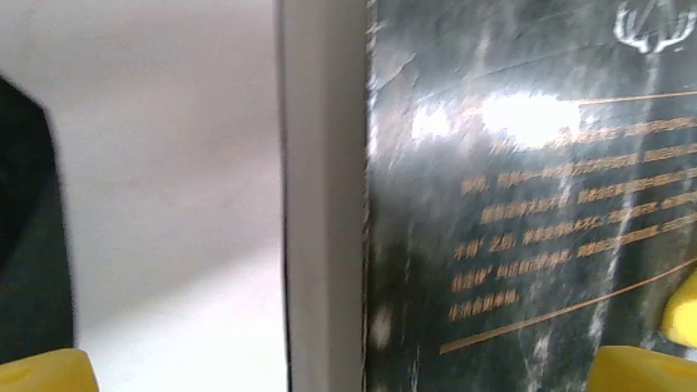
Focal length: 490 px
the book seen at column 534, row 203 horizontal side vs hand - Right
Fingers up or down in cam image for the book seen at column 534, row 203 - Up
